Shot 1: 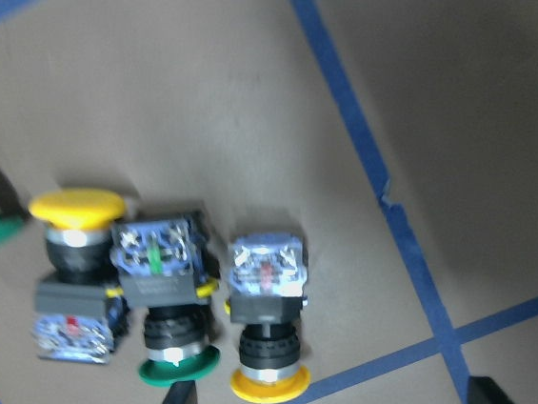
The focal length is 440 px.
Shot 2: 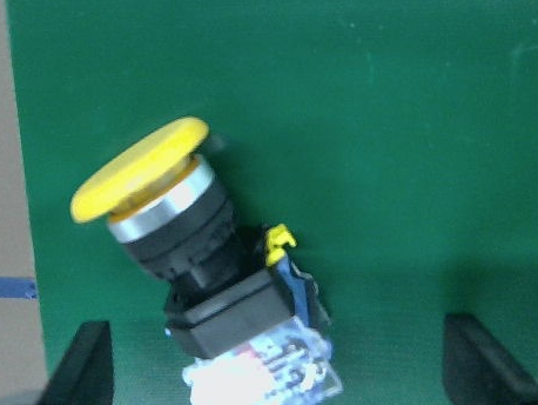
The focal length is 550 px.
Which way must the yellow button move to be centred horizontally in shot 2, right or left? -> right
